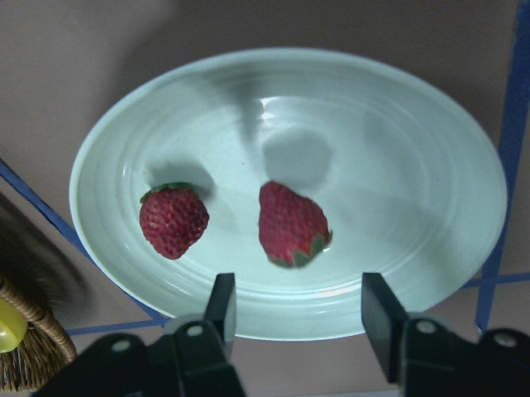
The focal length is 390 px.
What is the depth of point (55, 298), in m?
0.278
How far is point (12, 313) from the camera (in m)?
0.235
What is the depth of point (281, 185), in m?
0.182
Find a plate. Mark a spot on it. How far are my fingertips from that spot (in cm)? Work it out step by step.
Where the fingertips would meet: pixel (299, 291), depth ≈ 15.9 cm
Plate: pixel (400, 169), depth ≈ 17.2 cm
Forward = object depth − fingertip depth = 17.2 − 15.9 = 1.3 cm
Right of the fingertips ≈ 4.6 cm
Down from the fingertips ≈ -5.1 cm
Distance = √(forward² + right² + down²) = √(1.3² + 4.6² + (-5.1)²) = 7.0 cm
